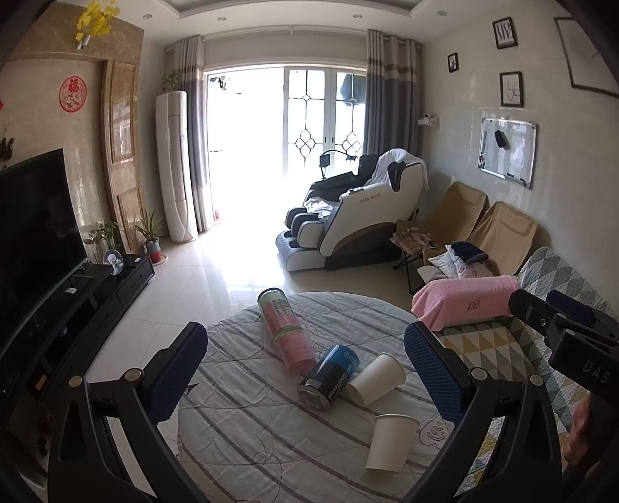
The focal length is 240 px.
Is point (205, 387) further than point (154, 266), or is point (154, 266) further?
point (154, 266)

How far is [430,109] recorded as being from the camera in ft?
6.72

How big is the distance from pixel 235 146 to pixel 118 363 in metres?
2.71

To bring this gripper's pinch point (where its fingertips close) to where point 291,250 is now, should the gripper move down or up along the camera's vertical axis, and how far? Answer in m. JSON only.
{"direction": "up", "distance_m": 0.071}

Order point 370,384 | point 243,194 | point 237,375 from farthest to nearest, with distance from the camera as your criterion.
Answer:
point 243,194, point 237,375, point 370,384

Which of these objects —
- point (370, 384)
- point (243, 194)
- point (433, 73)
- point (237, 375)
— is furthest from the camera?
point (243, 194)

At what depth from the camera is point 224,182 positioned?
2.97 metres

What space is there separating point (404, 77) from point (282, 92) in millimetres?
1487

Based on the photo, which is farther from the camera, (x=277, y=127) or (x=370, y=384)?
(x=277, y=127)

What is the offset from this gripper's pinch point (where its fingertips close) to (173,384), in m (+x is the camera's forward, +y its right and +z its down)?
(-0.059, -0.050, 0.015)

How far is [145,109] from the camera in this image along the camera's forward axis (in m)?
1.75

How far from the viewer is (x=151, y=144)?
81.21 inches

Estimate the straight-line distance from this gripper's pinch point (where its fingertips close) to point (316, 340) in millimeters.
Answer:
389

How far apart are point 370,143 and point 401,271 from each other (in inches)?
57.17

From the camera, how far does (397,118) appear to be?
88.67 inches

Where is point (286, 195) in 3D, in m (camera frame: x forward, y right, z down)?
(2.965, -0.230, -0.752)

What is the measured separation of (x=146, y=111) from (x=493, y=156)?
3255 millimetres

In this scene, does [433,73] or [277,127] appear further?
[277,127]

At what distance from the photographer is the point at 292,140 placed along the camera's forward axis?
267.3cm

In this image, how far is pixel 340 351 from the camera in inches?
15.40

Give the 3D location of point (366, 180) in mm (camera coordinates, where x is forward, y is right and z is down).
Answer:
(2349, 655, -776)

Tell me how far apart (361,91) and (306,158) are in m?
1.13

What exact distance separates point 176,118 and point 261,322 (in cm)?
245.9

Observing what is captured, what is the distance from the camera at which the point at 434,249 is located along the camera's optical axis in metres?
1.50

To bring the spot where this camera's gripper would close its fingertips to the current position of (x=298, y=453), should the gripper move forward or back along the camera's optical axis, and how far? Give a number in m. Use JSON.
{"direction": "forward", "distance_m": 0.138}

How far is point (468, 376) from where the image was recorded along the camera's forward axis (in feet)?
0.20

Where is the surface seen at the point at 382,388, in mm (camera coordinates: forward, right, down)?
(334, 129, 221)
